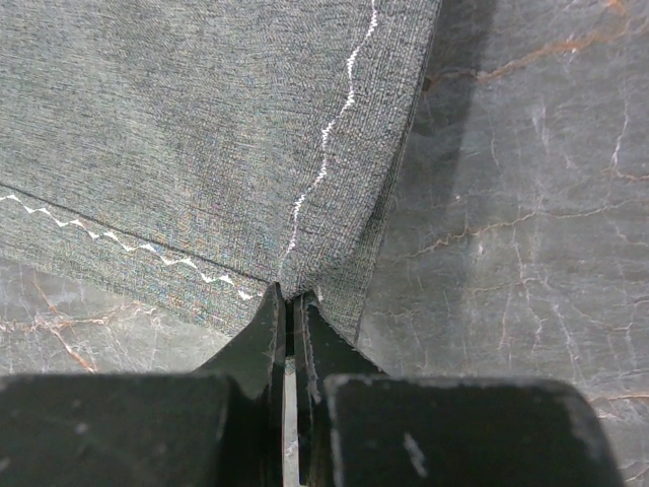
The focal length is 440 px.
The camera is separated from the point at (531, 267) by 167mm.
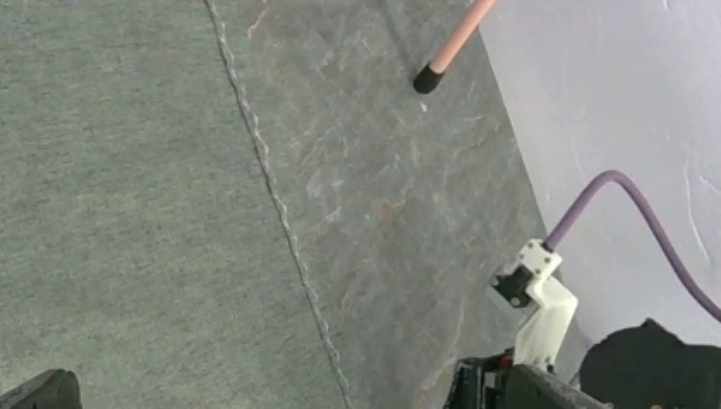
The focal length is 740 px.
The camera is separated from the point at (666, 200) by 781mm.
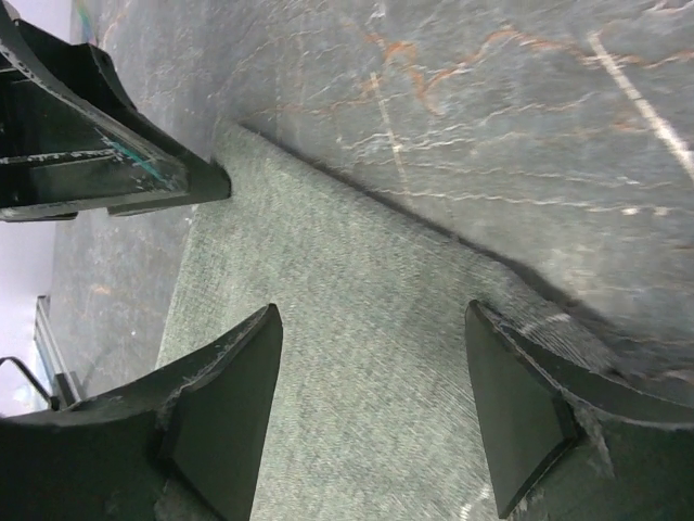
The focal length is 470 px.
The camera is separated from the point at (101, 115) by 217mm.
